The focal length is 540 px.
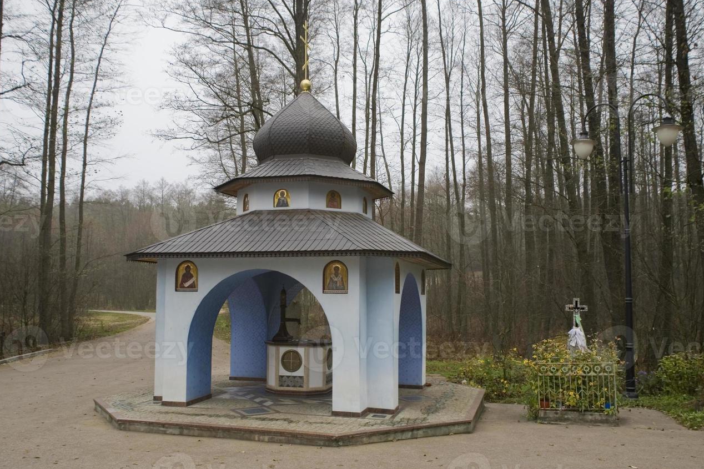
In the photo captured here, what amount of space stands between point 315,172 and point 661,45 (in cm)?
999

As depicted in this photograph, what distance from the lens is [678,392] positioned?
1153 cm

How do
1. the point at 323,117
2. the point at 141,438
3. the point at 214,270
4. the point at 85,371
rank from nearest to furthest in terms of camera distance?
1. the point at 141,438
2. the point at 214,270
3. the point at 323,117
4. the point at 85,371

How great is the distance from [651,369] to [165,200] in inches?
1566

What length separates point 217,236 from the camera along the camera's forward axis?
35.4 ft

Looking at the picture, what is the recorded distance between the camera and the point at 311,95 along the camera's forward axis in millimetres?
13083

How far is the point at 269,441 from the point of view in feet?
28.1

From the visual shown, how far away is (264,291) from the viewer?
13.9 meters

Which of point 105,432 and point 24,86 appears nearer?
point 105,432

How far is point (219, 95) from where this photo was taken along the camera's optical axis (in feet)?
63.7

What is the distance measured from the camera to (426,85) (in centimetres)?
1978

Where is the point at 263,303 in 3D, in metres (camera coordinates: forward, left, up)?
(13.90, 2.25, -1.77)

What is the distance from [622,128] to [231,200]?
18.4 meters

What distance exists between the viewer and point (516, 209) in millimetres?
24865

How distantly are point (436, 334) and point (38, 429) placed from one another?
15398mm

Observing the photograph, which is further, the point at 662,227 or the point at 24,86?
the point at 24,86

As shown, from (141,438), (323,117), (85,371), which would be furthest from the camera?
(85,371)

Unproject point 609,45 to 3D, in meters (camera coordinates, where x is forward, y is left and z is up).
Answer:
(13.37, -6.35, 4.66)

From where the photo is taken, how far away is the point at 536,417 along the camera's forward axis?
392 inches

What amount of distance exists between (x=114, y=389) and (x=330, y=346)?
551cm

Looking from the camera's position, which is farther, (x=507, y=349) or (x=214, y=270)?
(x=507, y=349)

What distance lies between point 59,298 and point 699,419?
21.6 meters

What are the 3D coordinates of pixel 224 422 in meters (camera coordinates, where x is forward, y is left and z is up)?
(9.12, 2.14, -3.15)
